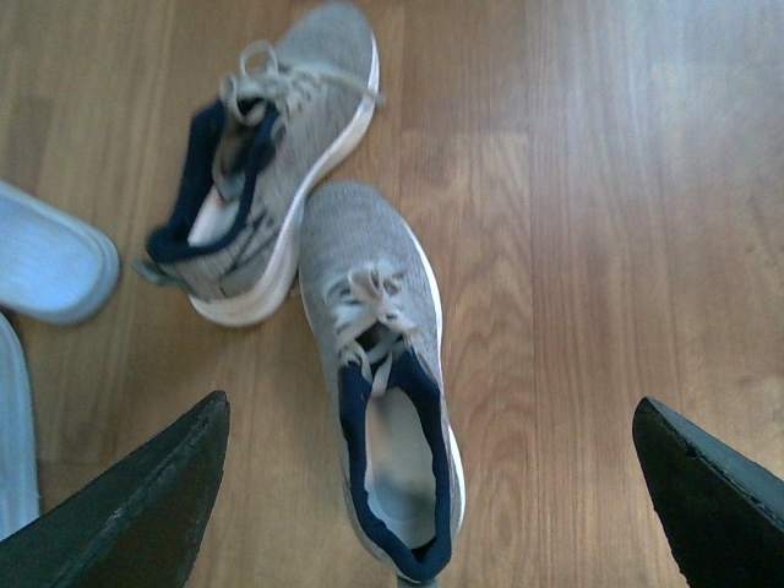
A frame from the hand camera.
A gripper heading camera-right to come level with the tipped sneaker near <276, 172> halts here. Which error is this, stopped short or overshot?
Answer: overshot
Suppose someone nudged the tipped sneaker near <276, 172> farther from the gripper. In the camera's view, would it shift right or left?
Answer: left
